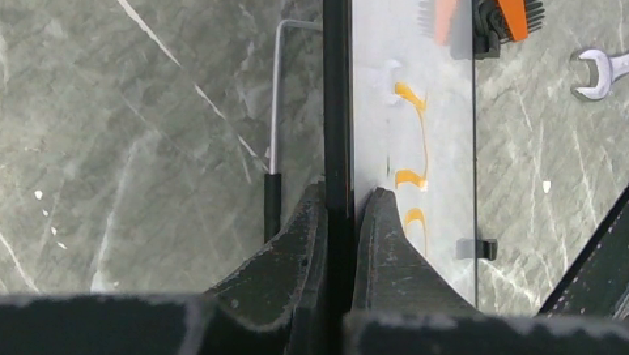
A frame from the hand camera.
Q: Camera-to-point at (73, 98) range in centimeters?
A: 31.5 cm
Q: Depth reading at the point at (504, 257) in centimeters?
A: 44.4 cm
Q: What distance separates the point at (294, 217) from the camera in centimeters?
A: 12.2 cm
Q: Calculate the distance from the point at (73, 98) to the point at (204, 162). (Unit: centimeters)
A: 7.8 cm
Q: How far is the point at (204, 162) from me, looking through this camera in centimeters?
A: 34.5 cm
